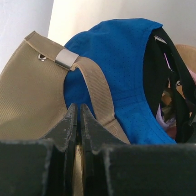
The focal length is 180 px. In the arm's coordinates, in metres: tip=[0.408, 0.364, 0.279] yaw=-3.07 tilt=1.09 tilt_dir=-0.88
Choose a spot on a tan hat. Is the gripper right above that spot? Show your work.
Tan hat: at (20, 95)
Spot straight below the gripper: (184, 86)
Offset right in the picture ≈ -0.048 m
Offset up in the picture ≈ 0.006 m, ignoring height (the point only appears below the landing spot because of the viewpoint)
Picture right, in the arm's axes = (cos(yaw), sin(yaw)) = (cos(-3.07), sin(-3.07)) = (-0.997, -0.072)
Picture up, in the arm's axes = (-sin(yaw), cos(yaw)) = (0.072, -0.997)
Move = offset right · picture right + offset up · picture up = -0.048 · (-0.997, -0.072) + 0.006 · (0.072, -0.997) = (0.048, -0.003) m
New position = tip + move = (0.408, 0.364) + (0.048, -0.003) = (0.456, 0.361) m
Length of the move = √(0.048² + (-0.003)²) = 0.048 m
Lined up (within 0.02 m)? 0.048 ≥ 0.02, so no
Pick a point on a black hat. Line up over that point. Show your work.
Black hat: at (155, 68)
Spot straight below the gripper: (184, 86)
Offset right in the picture ≈ 0.037 m, ignoring height (the point only appears left of the landing spot because of the viewpoint)
Offset up in the picture ≈ 0.031 m
Picture right, in the arm's axes = (cos(yaw), sin(yaw)) = (cos(-3.07), sin(-3.07)) = (-0.997, -0.072)
Picture up, in the arm's axes = (-sin(yaw), cos(yaw)) = (0.072, -0.997)
Move = offset right · picture right + offset up · picture up = 0.037 · (-0.997, -0.072) + 0.031 · (0.072, -0.997) = (-0.035, -0.034) m
New position = tip + move = (0.408, 0.364) + (-0.035, -0.034) = (0.373, 0.330) m
Length of the move = √((-0.035)² + (-0.034)²) = 0.049 m
Lined up already (within 0.02 m)? 0.049 ≥ 0.02, so no
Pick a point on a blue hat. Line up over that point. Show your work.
Blue hat: at (125, 54)
Spot straight below the gripper: (184, 86)
Offset right in the picture ≈ 0.016 m, ignoring height (the point only appears left of the landing spot because of the viewpoint)
Offset up in the picture ≈ 0.044 m
Picture right, in the arm's axes = (cos(yaw), sin(yaw)) = (cos(-3.07), sin(-3.07)) = (-0.997, -0.072)
Picture up, in the arm's axes = (-sin(yaw), cos(yaw)) = (0.072, -0.997)
Move = offset right · picture right + offset up · picture up = 0.016 · (-0.997, -0.072) + 0.044 · (0.072, -0.997) = (-0.013, -0.045) m
New position = tip + move = (0.408, 0.364) + (-0.013, -0.045) = (0.395, 0.319) m
Length of the move = √((-0.013)² + (-0.045)²) = 0.047 m
Lined up already (within 0.02 m)? 0.047 ≥ 0.02, so no
